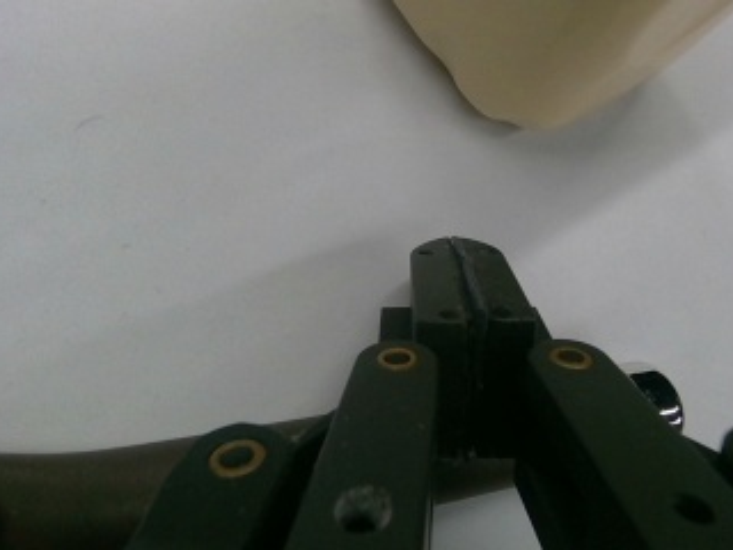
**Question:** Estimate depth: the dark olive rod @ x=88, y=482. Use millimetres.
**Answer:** Somewhere near 75 millimetres.

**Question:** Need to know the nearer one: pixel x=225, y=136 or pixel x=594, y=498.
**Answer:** Pixel x=594, y=498, by the look of it.

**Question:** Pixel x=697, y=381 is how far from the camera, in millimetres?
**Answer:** 120 millimetres, roughly.

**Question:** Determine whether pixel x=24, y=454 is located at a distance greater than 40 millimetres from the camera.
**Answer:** yes

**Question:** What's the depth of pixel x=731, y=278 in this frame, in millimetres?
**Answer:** 133 millimetres from the camera.

